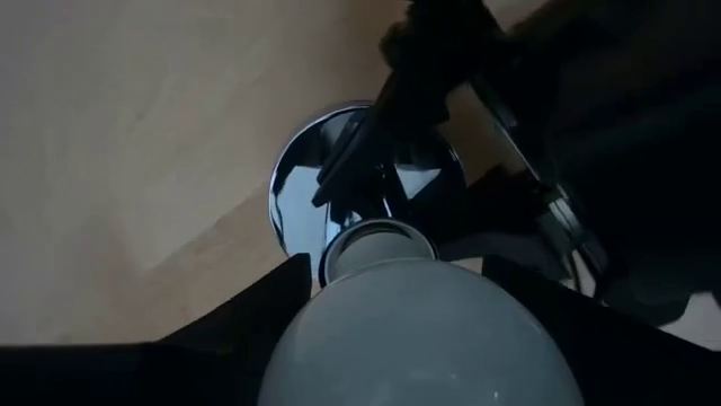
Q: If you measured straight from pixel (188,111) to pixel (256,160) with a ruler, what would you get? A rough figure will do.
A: 0.04 metres.
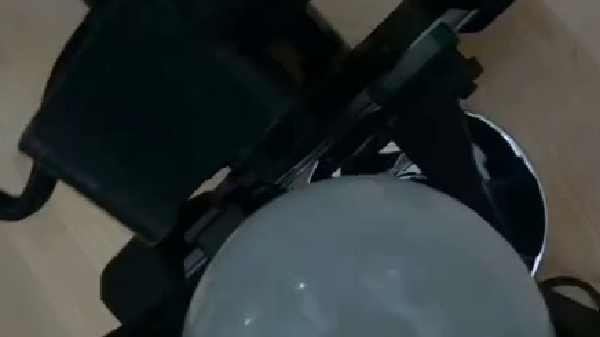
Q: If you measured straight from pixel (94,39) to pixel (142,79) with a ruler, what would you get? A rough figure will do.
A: 0.01 metres.
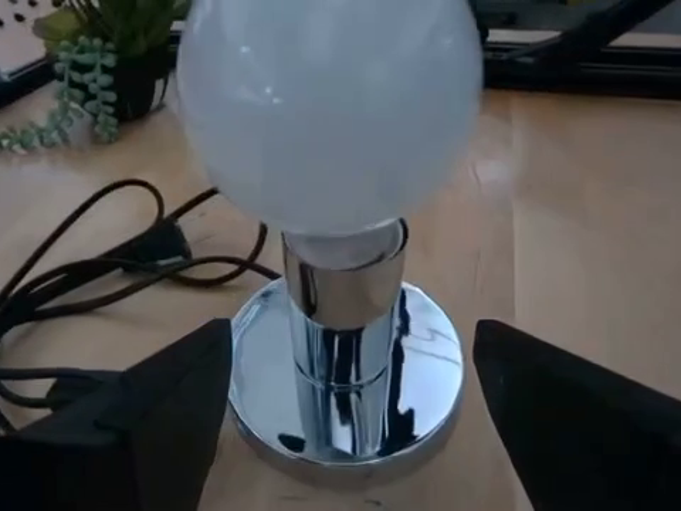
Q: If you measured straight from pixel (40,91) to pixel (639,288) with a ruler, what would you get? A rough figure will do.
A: 0.55 metres.
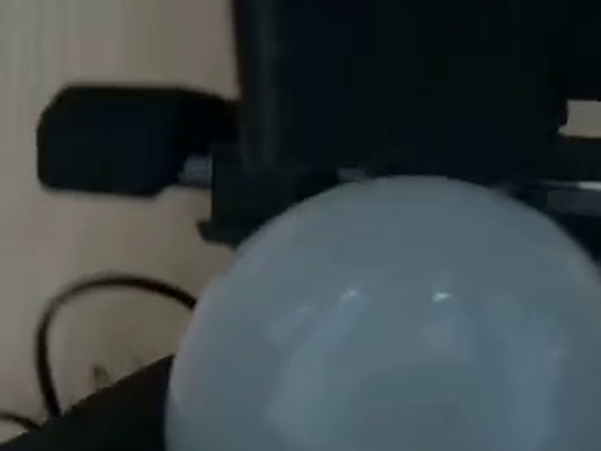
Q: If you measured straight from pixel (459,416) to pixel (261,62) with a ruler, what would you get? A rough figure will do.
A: 0.05 metres.
